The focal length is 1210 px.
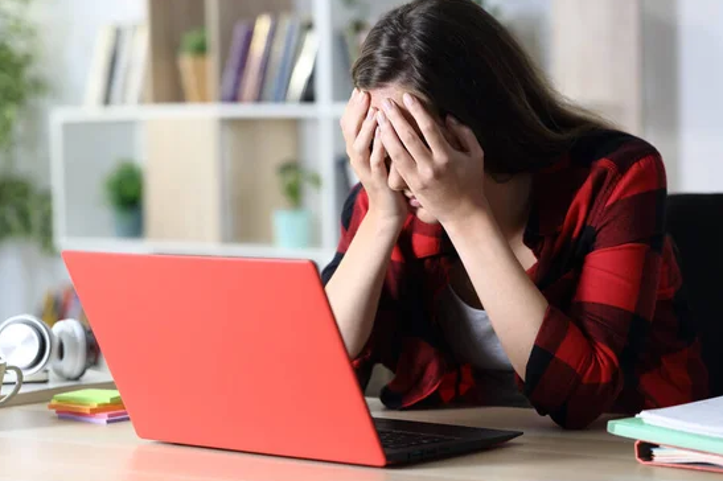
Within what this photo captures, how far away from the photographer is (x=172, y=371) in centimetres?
112

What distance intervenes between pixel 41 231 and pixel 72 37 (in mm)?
679

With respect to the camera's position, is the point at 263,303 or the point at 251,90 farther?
the point at 251,90

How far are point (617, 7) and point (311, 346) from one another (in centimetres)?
208

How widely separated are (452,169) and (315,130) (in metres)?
2.42

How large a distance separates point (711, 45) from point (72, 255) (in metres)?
2.24

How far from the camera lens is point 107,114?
370cm

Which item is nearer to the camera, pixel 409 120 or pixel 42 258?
pixel 409 120

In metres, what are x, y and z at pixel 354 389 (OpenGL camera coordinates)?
(-0.01, -0.12, -1.01)

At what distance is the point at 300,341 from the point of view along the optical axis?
102cm

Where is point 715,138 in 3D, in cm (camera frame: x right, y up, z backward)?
(89, 26, -303)

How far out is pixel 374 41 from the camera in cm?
140

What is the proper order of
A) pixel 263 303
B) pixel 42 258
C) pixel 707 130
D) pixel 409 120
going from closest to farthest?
pixel 263 303 < pixel 409 120 < pixel 707 130 < pixel 42 258

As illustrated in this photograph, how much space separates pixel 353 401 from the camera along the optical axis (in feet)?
3.32

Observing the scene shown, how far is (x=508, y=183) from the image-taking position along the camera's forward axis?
58.1 inches

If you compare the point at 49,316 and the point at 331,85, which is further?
the point at 49,316

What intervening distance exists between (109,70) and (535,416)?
107 inches

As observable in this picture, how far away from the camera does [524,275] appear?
50.1 inches

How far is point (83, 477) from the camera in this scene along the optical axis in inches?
41.1

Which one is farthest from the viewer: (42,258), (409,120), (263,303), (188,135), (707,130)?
(42,258)

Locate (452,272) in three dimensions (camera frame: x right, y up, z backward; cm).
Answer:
(11, -4, -151)

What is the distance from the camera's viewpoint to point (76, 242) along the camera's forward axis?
387 cm

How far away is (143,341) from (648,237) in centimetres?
56
